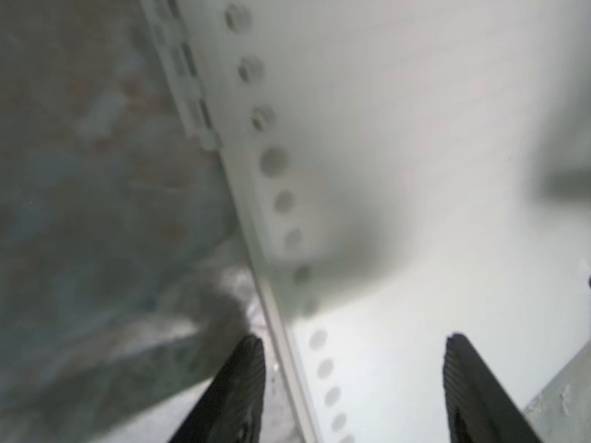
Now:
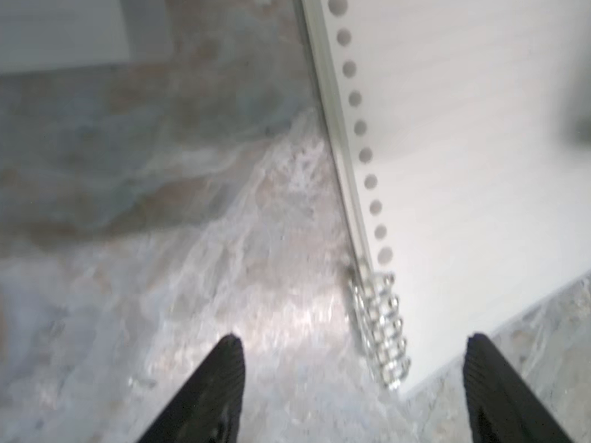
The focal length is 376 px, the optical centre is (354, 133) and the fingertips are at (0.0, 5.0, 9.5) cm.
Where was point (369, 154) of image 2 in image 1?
[315, 305]
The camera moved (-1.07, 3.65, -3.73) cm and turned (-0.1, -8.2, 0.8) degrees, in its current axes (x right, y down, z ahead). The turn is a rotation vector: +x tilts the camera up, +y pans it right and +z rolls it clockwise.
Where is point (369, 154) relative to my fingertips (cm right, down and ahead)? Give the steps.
In image 1: (315, 305)
Lens distortion: small
Without the rotation = (315, 305) rotated by (0.1, 8.2, -0.8) degrees = (371, 304)
Shift in y = 304 - 154 = 150 px
Pixels from centre = 304 - 133 = 171 px
Depth = (focal length × move down - pixels from centre × move ahead) / shift = (376 × 3.65 - 171 × (-3.73)) / 150 = (1372.4 - (-637.83)) / 150 = 2010.23 / 150 = 13.4 cm
Right of the camera = (x - centre x) × depth / focal length = (369 - 354) × 13.4 / 376 = 0.5 cm
Down from the camera = (y - centre y) × depth / focal length = (154 - 133) × 13.4 / 376 = 0.7 cm
Offset = (right, down, depth) - fingertips = (0.5, 0.7, 13.4) - (0.0, 5.0, 9.5) = (0.5, -4.3, 3.9) cm
Between the fingers? no
